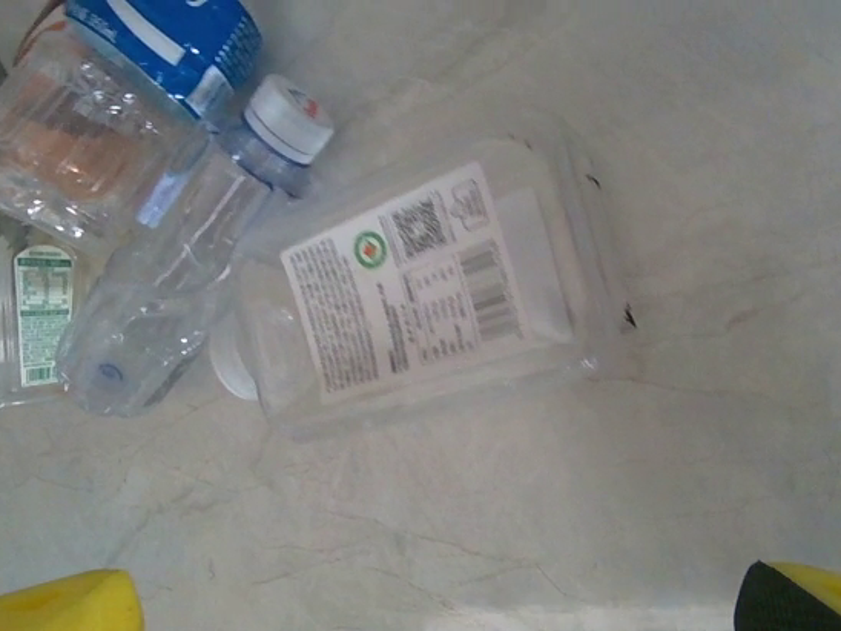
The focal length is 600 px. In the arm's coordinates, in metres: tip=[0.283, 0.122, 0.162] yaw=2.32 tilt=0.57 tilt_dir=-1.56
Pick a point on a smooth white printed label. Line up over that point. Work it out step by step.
Smooth white printed label: at (407, 290)
Spot straight below the gripper: (606, 431)
Error right in the image ≈ -0.056 m
Error up in the image ≈ 0.052 m
Image right, in the arm's axes = (cos(yaw), sin(yaw)) = (cos(2.32), sin(2.32)) = (-0.681, 0.732)
Image up, in the arm's axes = (-sin(yaw), cos(yaw)) = (-0.732, -0.681)
Move = error right × image right + error up × image up = -0.056 × (-0.681, 0.732) + 0.052 × (-0.732, -0.681) = (0.000, -0.076) m
New position = tip + move = (0.283, 0.122) + (0.000, -0.076) = (0.283, 0.046) m
Distance to move = √(0.000² + (-0.076)²) = 0.076 m
Already lined up (within 0.02 m)? 0.076 ≥ 0.02, so no
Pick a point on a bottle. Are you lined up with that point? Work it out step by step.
Bottle: at (140, 330)
Spot straight below the gripper: (606, 431)
Error right in the image ≈ -0.201 m
Error up in the image ≈ 0.039 m
Image right, in the arm's axes = (cos(yaw), sin(yaw)) = (cos(2.32), sin(2.32)) = (-0.681, 0.732)
Image up, in the arm's axes = (-sin(yaw), cos(yaw)) = (-0.732, -0.681)
Move = error right × image right + error up × image up = -0.201 × (-0.681, 0.732) + 0.039 × (-0.732, -0.681) = (0.108, -0.174) m
New position = tip + move = (0.283, 0.122) + (0.108, -0.174) = (0.391, -0.052) m
Distance to move = √(0.108² + (-0.174)²) = 0.205 m
Lined up (within 0.02 m)? 0.205 ≥ 0.02, so no
